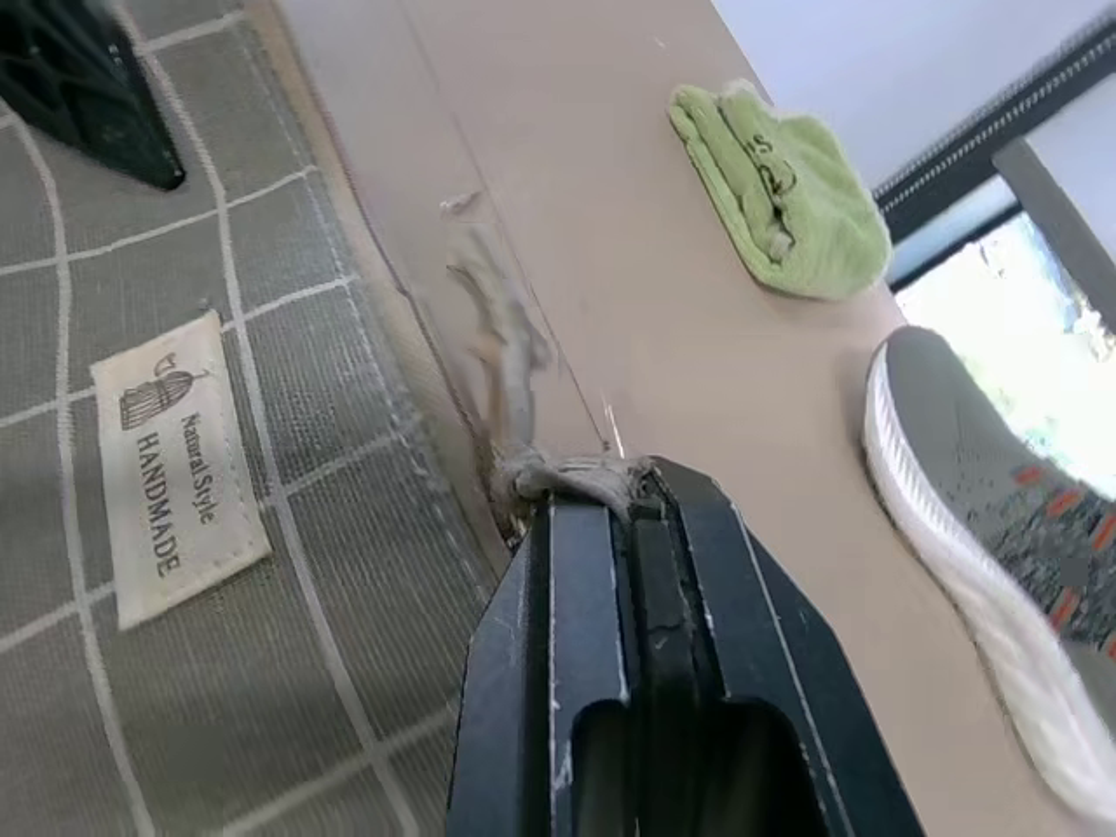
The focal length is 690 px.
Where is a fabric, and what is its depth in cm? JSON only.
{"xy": [804, 225], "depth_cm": 36.0}
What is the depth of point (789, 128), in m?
0.39
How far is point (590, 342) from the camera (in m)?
0.28
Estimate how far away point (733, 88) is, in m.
0.40
